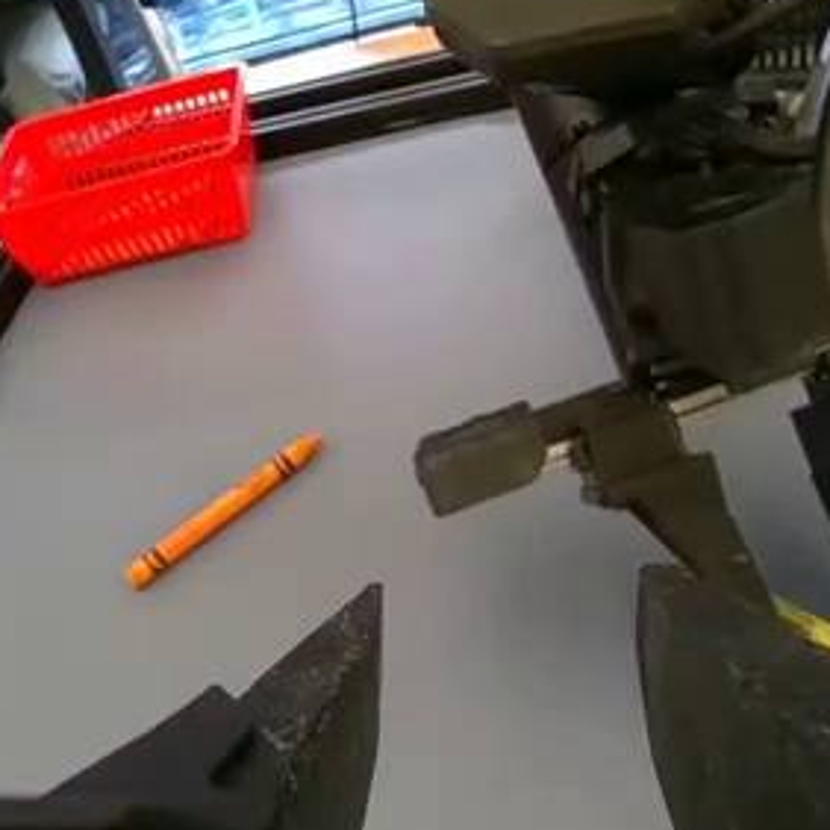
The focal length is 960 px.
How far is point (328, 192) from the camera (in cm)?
54.3
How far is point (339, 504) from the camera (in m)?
0.355
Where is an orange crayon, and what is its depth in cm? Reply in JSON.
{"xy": [245, 495], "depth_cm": 36.3}
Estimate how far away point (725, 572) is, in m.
0.249
